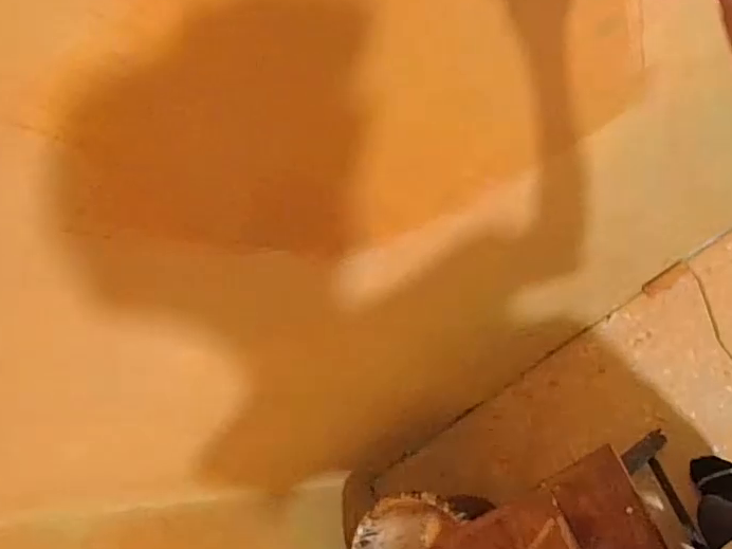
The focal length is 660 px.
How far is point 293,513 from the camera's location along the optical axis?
1298mm

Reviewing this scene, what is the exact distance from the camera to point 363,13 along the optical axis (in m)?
0.45

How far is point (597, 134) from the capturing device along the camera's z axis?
757 millimetres

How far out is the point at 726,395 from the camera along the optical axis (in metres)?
1.21

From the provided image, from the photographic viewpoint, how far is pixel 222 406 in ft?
3.00

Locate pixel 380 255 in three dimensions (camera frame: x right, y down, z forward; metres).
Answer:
(0.017, -0.022, 0.765)

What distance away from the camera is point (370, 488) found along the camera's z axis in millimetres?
1636

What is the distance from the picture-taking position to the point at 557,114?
66.5cm

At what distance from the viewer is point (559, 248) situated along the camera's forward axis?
102.1 cm

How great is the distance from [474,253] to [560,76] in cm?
33.5

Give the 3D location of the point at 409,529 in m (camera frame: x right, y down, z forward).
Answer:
(0.094, 0.586, 1.426)

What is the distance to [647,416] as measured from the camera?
1303 millimetres

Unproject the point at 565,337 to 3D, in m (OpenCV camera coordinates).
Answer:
(0.442, 0.132, 1.403)
